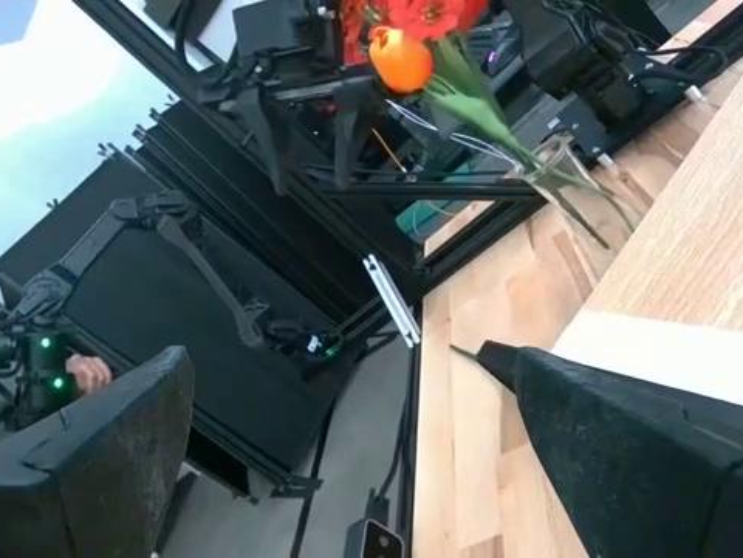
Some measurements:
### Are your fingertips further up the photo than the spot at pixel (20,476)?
yes

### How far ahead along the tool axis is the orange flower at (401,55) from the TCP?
10.6 in

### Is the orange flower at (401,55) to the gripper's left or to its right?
right

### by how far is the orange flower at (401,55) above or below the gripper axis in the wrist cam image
3.1 in up

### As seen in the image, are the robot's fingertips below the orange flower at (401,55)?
yes

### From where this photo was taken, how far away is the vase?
15.7 in

